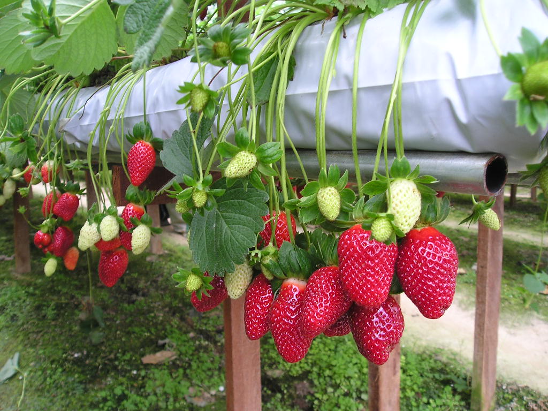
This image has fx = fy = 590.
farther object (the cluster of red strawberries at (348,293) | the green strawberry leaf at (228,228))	The green strawberry leaf.
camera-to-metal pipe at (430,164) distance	337 mm.
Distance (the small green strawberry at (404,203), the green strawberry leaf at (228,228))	134 mm.
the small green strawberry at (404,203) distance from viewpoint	301 mm.
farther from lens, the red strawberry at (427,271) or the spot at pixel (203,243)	The spot at pixel (203,243).
